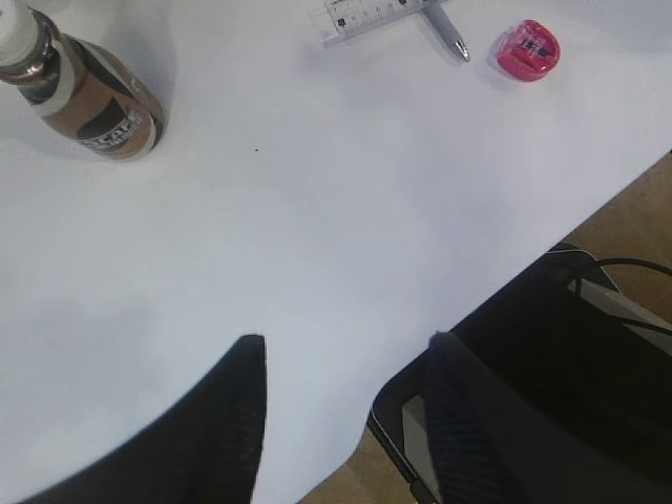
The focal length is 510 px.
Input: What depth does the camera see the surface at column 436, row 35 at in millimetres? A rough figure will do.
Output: roughly 397mm
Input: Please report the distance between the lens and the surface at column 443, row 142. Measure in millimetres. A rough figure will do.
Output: roughly 391mm
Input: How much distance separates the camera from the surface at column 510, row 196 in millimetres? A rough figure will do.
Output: roughly 389mm
